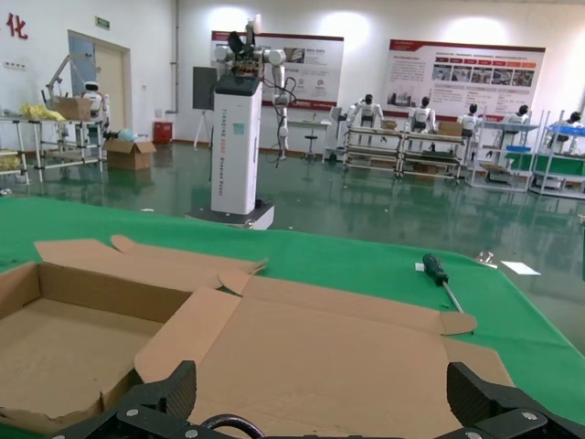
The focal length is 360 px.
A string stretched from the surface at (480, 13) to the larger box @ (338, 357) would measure 7.06 m.
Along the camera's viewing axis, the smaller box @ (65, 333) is 0.42 m out.
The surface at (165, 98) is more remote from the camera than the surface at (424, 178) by 0.91 m.
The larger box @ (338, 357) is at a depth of 0.39 m.
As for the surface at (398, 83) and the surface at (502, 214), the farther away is the surface at (398, 83).
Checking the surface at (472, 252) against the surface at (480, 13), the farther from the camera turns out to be the surface at (480, 13).
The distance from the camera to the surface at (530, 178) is 5.58 m.
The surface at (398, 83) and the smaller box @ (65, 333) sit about 6.67 m from each other.
